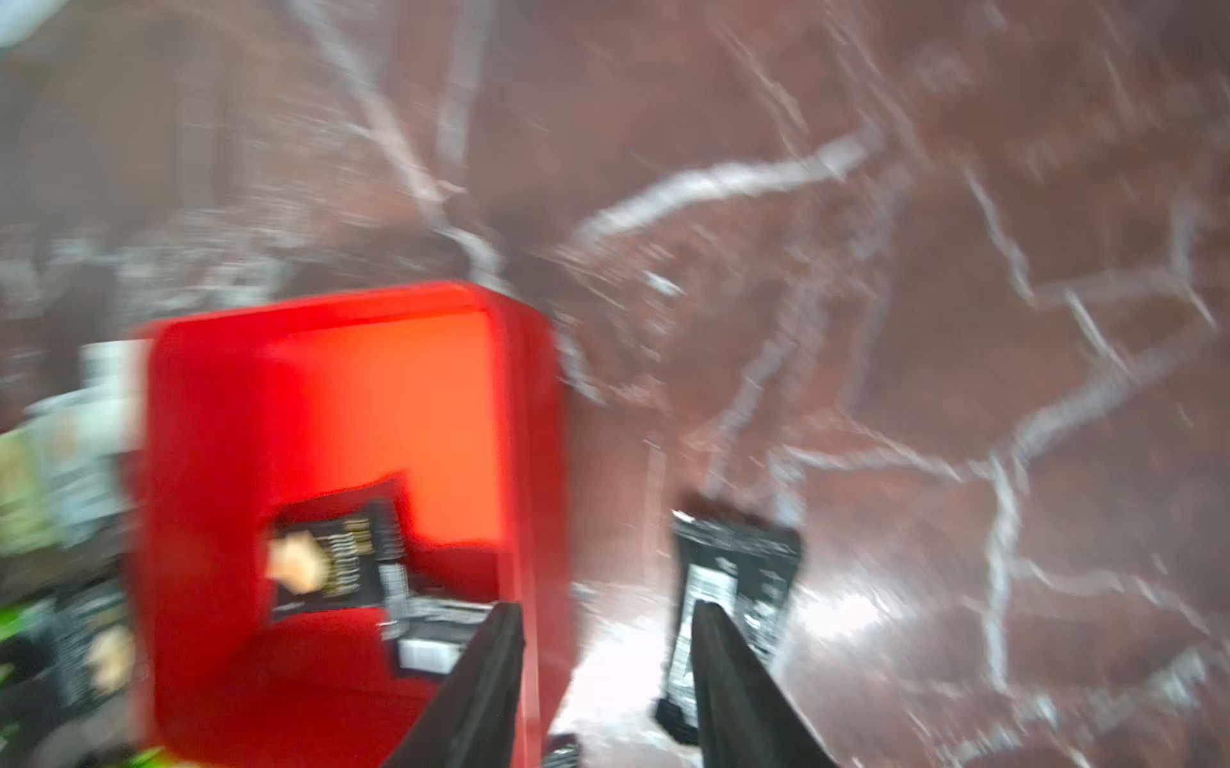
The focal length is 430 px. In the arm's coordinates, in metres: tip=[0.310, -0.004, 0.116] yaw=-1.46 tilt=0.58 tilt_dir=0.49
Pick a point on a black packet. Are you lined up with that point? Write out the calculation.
Black packet: pixel (731, 578)
Where the gripper would land: (661, 512)
Offset right in the image ~ 0.030 m
Offset up in the image ~ -0.020 m
Image right, in the arm's axes = (cos(yaw), sin(yaw)) = (cos(-1.46), sin(-1.46)) = (0.111, -0.994)
Image up, in the arm's axes = (-sin(yaw), cos(yaw)) = (0.994, 0.111)
Move = offset right * image right + offset up * image up = 0.030 * (0.111, -0.994) + (-0.020) * (0.994, 0.111) = (-0.017, -0.032) m
Goal = tip + move = (0.310, -0.004) + (-0.017, -0.032) = (0.293, -0.036) m
Length of the move = sqrt((-0.017)**2 + (-0.032)**2) = 0.036 m
Lined up (within 0.02 m)? 0.036 >= 0.02, so no
